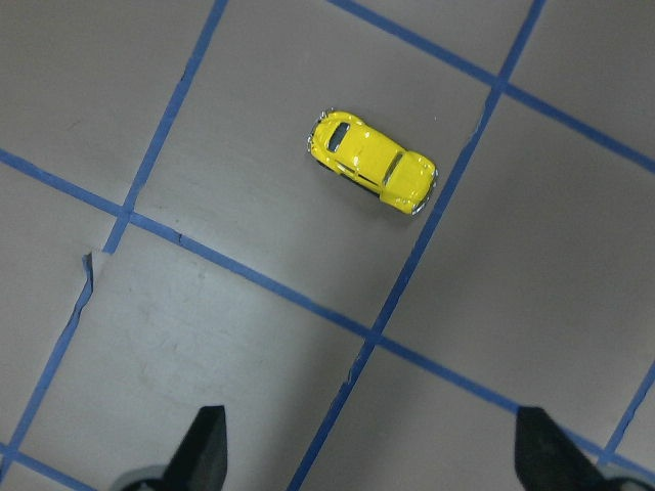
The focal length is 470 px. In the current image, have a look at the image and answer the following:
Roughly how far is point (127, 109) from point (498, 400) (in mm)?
391

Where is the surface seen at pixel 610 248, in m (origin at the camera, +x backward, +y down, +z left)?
(-0.411, 0.001, -0.243)

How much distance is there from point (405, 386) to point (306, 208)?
171mm

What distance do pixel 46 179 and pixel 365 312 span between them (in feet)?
0.911

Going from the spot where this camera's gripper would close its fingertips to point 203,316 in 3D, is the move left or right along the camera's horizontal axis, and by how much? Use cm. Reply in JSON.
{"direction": "left", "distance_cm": 11.6}

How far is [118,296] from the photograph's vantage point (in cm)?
38.1

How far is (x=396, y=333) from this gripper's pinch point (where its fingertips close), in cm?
24.2

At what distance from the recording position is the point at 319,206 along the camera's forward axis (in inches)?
15.44

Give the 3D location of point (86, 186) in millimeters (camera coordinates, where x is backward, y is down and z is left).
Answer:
(-379, -49, 195)

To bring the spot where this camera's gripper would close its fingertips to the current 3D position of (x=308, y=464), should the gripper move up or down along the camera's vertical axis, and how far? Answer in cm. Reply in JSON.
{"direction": "down", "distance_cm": 12.3}

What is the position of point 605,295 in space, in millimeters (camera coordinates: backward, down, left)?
(-411, 41, -239)

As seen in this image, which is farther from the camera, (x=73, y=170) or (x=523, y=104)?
(x=523, y=104)

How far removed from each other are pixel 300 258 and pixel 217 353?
0.103m

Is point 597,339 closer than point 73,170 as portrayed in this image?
No

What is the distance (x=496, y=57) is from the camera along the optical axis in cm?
40.3

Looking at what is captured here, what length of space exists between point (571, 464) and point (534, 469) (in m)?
0.020

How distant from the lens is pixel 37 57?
375 millimetres

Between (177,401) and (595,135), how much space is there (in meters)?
0.417

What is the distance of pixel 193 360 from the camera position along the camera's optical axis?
0.385 meters

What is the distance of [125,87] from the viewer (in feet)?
1.248

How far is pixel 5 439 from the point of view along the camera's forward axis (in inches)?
14.76

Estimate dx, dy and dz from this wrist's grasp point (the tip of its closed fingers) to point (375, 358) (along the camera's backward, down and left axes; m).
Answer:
(-0.236, 0.035, -0.025)

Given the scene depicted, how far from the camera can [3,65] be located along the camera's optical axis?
14.70 inches

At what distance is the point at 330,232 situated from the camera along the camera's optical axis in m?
0.393

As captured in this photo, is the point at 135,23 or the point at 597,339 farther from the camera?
the point at 597,339
